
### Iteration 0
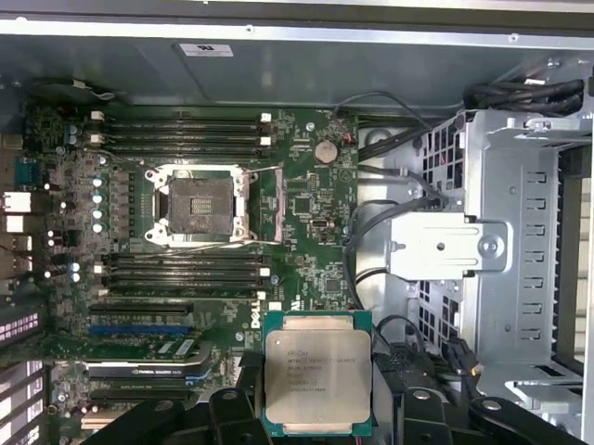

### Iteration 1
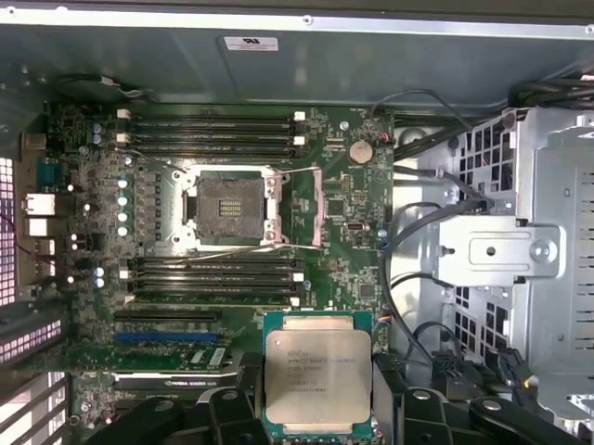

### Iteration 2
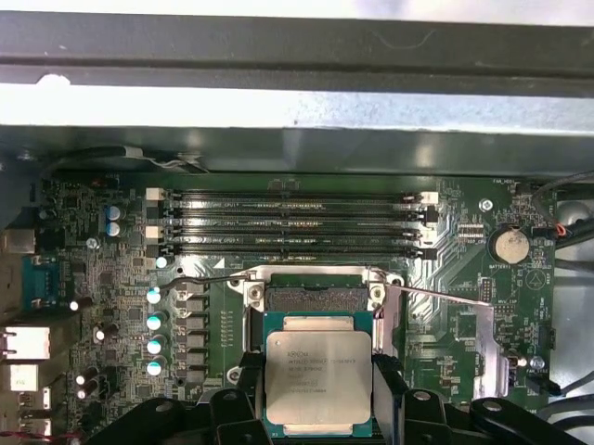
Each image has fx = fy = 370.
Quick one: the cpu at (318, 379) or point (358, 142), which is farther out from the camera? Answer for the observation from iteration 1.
Point (358, 142).
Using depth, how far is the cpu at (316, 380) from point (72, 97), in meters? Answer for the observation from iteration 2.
Approx. 0.124 m.
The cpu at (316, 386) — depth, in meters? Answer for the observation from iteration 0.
Approx. 0.145 m.
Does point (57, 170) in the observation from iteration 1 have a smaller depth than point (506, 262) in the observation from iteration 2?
Nope.
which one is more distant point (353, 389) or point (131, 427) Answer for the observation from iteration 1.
Point (353, 389).
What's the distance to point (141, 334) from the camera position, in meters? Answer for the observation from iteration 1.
Approx. 0.327 m.
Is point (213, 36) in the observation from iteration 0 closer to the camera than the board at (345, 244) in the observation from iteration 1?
Yep.
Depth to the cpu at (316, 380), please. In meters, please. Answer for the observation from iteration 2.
Approx. 0.143 m.
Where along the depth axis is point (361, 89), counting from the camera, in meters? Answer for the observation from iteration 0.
Approx. 0.291 m.
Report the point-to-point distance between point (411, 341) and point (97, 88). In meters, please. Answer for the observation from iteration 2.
Approx. 0.209 m.
